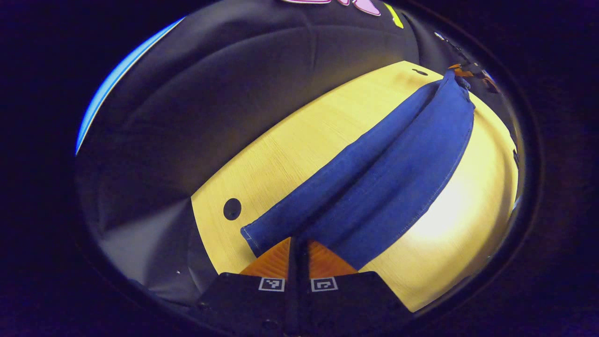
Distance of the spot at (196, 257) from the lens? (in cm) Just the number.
33.7

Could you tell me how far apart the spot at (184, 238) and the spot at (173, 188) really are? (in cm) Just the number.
20.2

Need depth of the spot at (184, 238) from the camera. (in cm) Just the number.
34.3

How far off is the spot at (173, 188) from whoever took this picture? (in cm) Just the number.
31.0

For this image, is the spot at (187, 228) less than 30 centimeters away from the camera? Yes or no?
no

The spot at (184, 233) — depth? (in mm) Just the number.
349

